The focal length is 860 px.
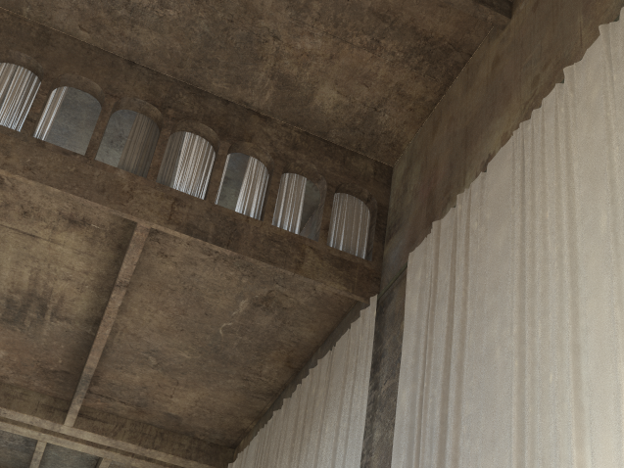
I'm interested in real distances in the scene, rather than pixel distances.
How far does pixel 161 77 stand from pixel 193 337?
14.5ft

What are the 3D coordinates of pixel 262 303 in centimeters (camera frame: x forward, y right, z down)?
(1403, -81, 113)

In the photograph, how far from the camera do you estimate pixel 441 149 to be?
40.9 feet

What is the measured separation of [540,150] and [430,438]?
3.16 meters

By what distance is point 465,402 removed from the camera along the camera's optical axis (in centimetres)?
842

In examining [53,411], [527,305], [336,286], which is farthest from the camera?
[53,411]

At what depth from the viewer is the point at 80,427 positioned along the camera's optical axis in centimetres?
1740

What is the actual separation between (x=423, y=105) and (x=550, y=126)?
4582 mm

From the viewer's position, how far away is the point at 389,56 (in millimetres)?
12813

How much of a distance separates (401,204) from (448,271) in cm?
338

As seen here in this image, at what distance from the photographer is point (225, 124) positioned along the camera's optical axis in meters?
13.5

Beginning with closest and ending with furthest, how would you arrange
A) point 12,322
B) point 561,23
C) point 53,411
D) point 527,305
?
1. point 527,305
2. point 561,23
3. point 12,322
4. point 53,411

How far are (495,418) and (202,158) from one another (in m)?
7.14

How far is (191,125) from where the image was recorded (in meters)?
13.4

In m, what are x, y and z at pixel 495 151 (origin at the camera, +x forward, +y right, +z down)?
(10.54, 2.19, -0.97)

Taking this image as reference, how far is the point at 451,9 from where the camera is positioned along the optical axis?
477 inches

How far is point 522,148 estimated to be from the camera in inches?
368

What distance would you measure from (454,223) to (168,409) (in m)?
9.13

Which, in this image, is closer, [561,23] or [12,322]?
[561,23]

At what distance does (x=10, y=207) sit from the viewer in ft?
42.6

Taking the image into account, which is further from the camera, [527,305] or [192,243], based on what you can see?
[192,243]

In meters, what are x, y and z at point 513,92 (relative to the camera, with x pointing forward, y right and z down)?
(10.66, 2.42, -1.67)
